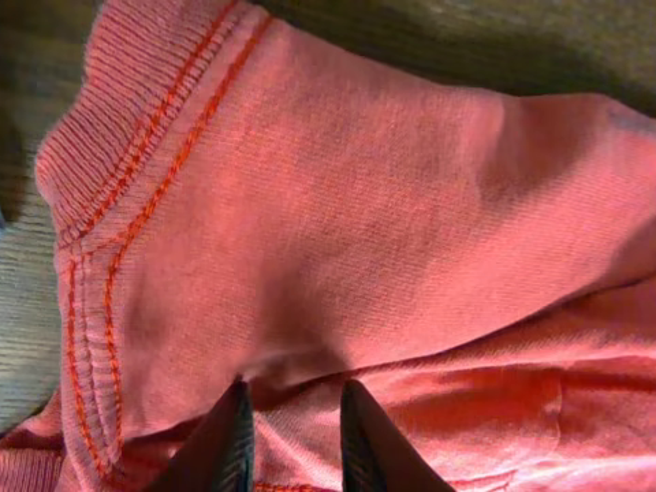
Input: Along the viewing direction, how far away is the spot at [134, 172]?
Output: Maybe 91 millimeters.
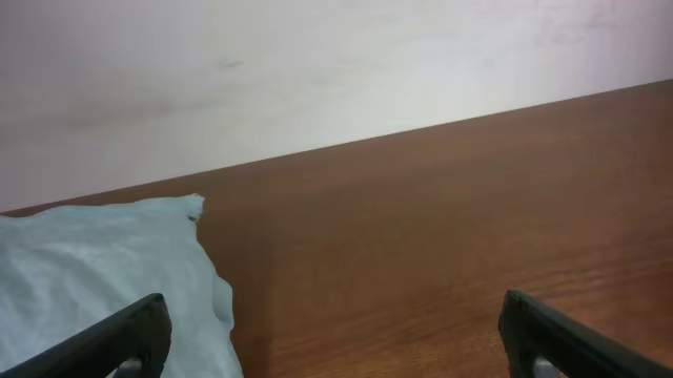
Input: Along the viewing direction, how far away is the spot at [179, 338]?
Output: Maybe 229 millimeters.
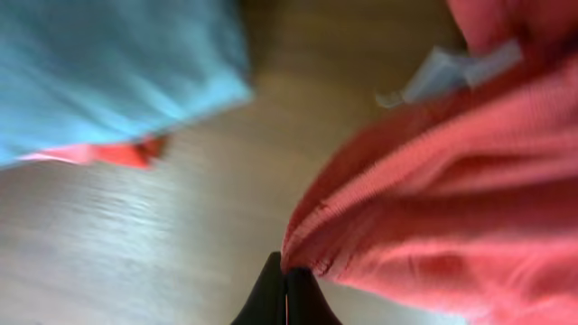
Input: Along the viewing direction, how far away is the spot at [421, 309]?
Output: Maybe 217 millimeters.
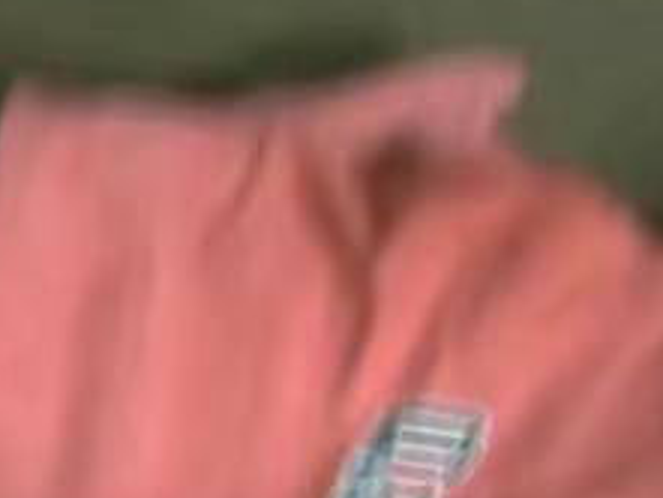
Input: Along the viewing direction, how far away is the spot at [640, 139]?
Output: Maybe 417 millimeters.
